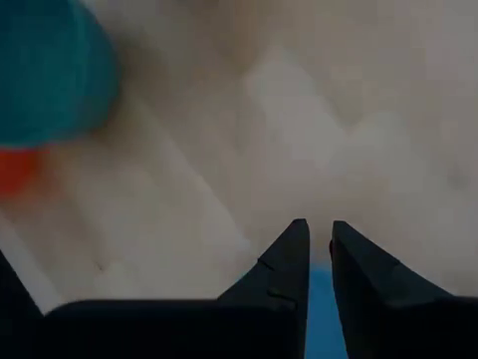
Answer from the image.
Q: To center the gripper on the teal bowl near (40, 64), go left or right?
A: left
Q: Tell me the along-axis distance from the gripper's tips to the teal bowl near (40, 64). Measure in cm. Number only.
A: 23.3
